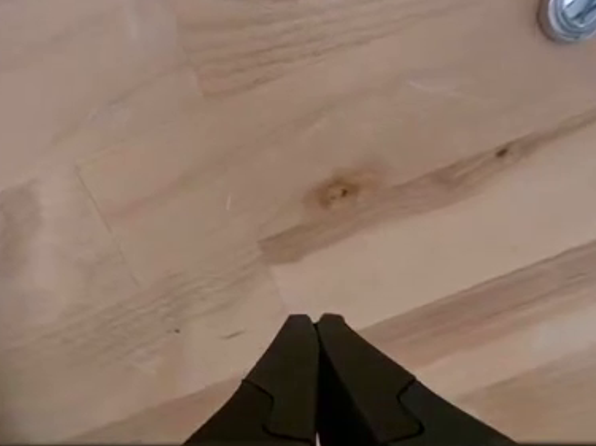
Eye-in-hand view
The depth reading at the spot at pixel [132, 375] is 18.3 centimetres.
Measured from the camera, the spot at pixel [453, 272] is 18.9 centimetres away.
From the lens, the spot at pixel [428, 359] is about 20.0 centimetres away.
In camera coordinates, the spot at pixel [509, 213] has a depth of 18.5 centimetres.
